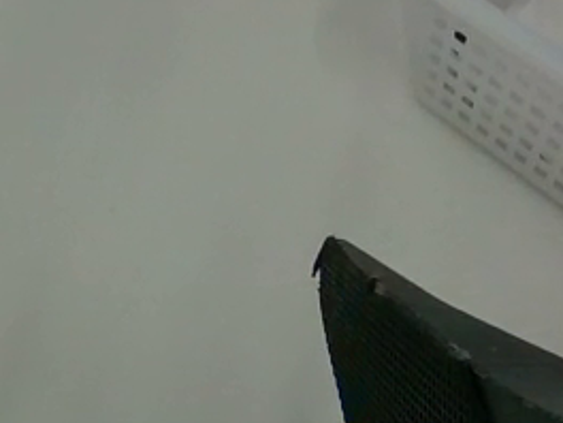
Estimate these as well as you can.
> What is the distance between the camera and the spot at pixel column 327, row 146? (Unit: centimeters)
around 42 centimeters
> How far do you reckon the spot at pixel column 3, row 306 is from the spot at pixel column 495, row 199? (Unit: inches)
around 9 inches
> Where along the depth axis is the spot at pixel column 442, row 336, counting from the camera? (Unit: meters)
around 0.11 meters
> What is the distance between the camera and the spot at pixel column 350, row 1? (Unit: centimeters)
around 48 centimeters
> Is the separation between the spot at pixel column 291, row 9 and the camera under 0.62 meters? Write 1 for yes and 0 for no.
1
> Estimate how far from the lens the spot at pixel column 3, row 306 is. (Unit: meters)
around 0.35 meters
